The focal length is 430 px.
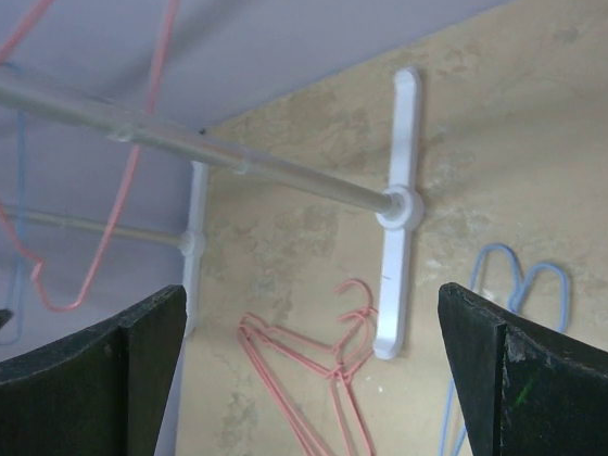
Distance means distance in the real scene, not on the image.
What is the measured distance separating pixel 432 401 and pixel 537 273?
0.189m

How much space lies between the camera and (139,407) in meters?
0.109

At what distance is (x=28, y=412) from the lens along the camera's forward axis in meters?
0.068

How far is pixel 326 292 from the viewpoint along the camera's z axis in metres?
0.627

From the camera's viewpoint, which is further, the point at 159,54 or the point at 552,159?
the point at 159,54

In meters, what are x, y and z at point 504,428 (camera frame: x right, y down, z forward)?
(0.047, 0.047, 0.096)

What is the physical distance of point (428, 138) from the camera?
549 mm

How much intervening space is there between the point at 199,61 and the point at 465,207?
1.590 feet

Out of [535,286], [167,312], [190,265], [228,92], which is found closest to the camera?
[167,312]

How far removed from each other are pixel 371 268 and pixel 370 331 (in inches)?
3.32

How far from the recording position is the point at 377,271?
57.1 cm

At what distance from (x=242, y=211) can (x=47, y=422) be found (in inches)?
29.06

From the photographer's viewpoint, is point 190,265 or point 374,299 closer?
point 374,299

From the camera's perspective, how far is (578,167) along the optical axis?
422 mm

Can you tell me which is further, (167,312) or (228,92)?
(228,92)

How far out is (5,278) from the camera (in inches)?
28.01

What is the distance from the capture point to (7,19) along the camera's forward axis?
64.6 cm

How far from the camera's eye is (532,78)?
468mm

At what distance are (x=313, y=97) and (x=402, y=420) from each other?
1.674ft

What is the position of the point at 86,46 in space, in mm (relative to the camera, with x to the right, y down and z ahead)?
(-348, -290, 694)

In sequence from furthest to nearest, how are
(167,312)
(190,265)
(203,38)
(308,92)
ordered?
(190,265)
(308,92)
(203,38)
(167,312)

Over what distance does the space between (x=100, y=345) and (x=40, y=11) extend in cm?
68.4

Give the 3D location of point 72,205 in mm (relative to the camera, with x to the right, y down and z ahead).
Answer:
(-426, -40, 789)
